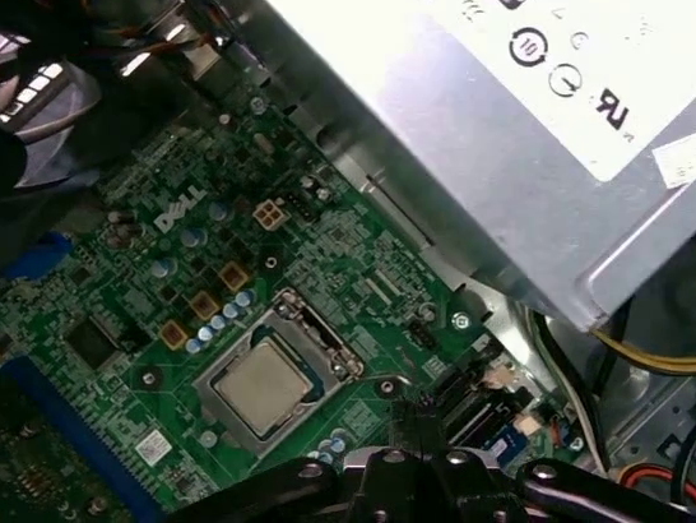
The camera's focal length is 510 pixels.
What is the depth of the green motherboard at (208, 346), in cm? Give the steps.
Real size ~ 15.9 cm
Edge pixels: (108, 445), (361, 197)
Size in pixels = sqrt((361 - 108)**2 + (445 - 197)**2) = 354 px
Depth = focal length * real size / size in pixels = 510 * 15.9 / 354 = 22.9 cm
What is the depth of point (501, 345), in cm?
21.3
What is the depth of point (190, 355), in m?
0.224
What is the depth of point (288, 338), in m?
0.220
